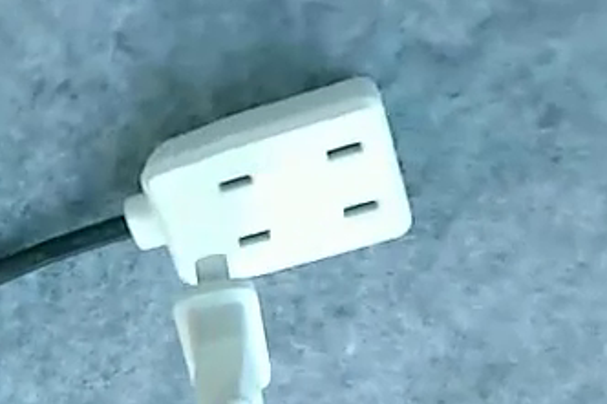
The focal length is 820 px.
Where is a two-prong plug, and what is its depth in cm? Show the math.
Location: (222, 355)
Endpoints: (193, 380), (269, 361)
Apparent size = √((269 − 193)² + (380 − 361)²) = 78 px
Actual size ≈ 1.3 cm
Distance from the camera = focal length × actual size / apparent size = 820 × 1.3 / 78 = 13.7 cm
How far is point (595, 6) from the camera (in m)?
0.164
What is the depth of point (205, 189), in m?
0.157
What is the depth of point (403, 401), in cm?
20.4
